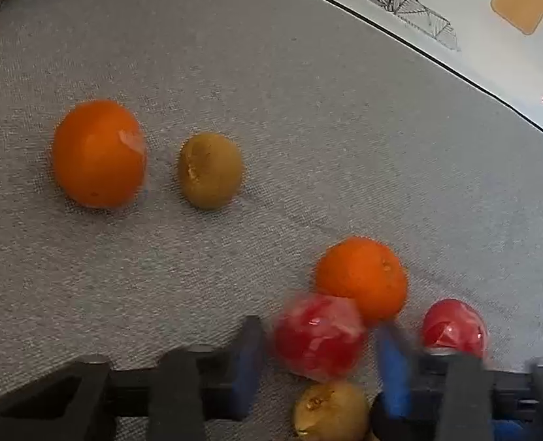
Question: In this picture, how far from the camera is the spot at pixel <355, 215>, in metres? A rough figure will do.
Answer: 0.23

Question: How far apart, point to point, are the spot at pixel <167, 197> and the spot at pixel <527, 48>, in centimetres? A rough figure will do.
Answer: 42

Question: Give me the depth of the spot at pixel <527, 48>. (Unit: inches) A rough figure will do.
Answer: 17

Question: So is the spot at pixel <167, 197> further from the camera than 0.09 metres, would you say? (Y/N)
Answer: Y

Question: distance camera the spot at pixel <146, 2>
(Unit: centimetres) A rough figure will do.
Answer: 24

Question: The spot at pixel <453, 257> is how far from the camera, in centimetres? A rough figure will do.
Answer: 25

